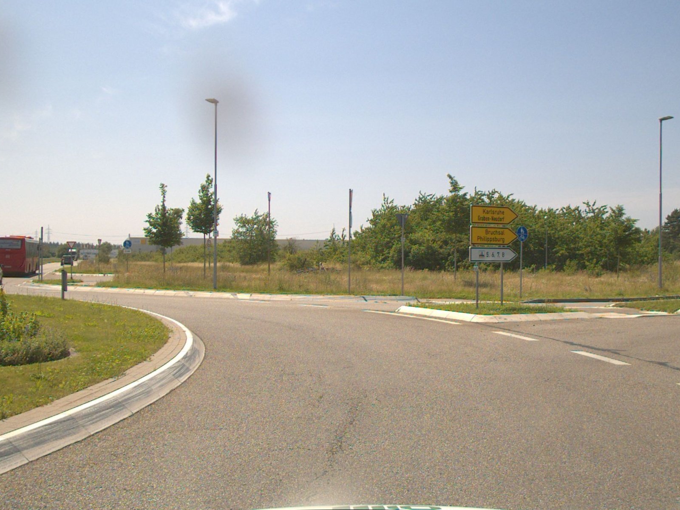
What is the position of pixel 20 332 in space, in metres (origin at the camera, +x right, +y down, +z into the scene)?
(-3.99, 0.93, 8.64)

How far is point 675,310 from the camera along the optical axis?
21.4 m

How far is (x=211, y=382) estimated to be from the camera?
8201mm

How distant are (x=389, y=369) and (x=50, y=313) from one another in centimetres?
720

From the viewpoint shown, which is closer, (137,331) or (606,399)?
(606,399)

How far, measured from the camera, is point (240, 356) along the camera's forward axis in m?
10.4

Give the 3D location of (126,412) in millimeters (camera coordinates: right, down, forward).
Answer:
(-1985, 1396, 6403)

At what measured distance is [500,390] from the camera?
8.00 m

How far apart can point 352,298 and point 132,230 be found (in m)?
29.5

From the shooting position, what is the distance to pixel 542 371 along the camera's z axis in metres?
9.44

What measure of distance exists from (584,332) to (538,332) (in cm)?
107

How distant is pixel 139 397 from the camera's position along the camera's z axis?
6883mm

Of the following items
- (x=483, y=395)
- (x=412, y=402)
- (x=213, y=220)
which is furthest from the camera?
(x=213, y=220)

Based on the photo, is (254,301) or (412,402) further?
(254,301)

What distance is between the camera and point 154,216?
43187 millimetres

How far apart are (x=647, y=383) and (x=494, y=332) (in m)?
5.68

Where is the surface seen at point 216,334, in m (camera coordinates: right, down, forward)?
(-2.34, 1.44, 13.08)

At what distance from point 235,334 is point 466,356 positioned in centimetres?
454

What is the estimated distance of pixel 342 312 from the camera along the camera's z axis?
1896cm

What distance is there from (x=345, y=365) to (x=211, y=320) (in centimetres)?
692

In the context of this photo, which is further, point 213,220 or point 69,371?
point 213,220

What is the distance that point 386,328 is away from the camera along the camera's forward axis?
14631 millimetres

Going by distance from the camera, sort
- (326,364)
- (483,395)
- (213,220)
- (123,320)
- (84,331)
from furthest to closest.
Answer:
(213,220) → (123,320) → (84,331) → (326,364) → (483,395)
